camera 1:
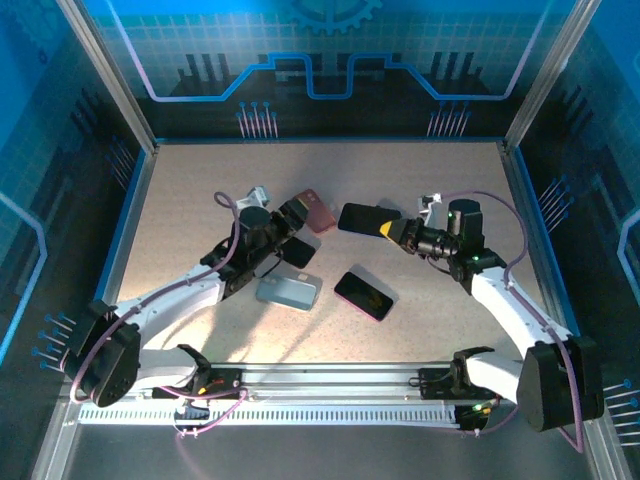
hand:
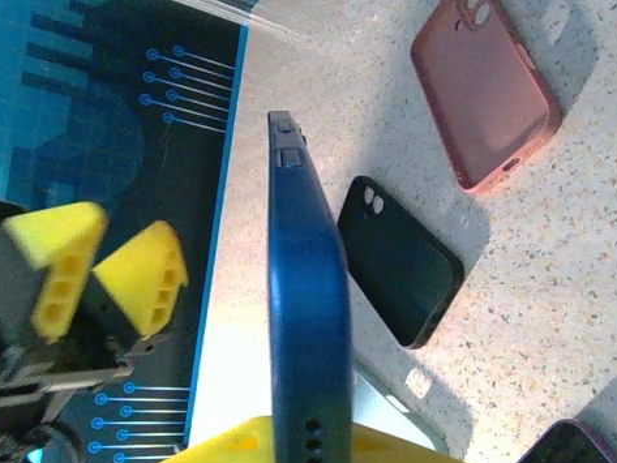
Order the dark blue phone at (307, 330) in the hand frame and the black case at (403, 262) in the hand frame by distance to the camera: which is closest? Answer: The dark blue phone
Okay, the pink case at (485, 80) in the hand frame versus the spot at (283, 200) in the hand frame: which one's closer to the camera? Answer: The spot at (283, 200) in the hand frame
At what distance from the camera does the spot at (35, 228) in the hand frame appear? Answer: 229 mm
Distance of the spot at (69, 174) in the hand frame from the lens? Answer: 761 mm
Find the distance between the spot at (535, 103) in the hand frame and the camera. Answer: 297 mm
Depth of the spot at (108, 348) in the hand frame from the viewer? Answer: 289 mm
